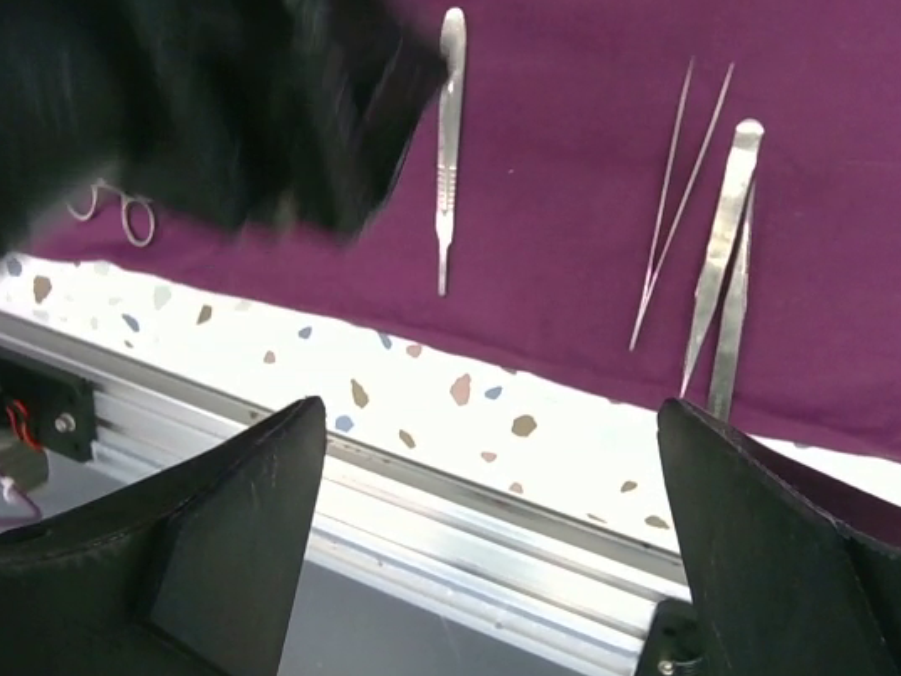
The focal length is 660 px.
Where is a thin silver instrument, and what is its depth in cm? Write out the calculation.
Pixel: (455, 32)
Edge pixels: (446, 294), (454, 9)
Size in the image = sqrt((454 - 446)^2 + (294 - 9)^2) = 285 px
Physical size ≈ 13.5 cm
Depth = focal length * physical size / size in the image = 660 * 13.5 / 285 = 31.3 cm
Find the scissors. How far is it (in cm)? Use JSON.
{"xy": [126, 222], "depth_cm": 39.8}
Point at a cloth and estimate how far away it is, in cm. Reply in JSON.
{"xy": [869, 34], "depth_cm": 24.5}
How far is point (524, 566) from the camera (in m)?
0.39
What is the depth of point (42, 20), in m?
0.12
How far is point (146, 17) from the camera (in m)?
0.12
